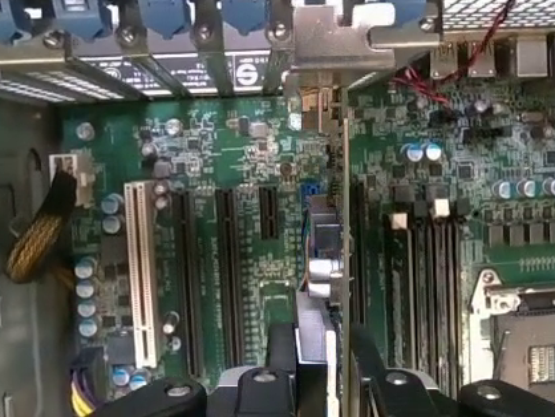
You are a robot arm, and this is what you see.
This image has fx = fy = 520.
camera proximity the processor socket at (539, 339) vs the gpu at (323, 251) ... the gpu
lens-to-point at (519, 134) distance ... 26 centimeters
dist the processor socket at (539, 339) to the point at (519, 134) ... 10 centimeters
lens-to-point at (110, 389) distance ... 25 centimeters
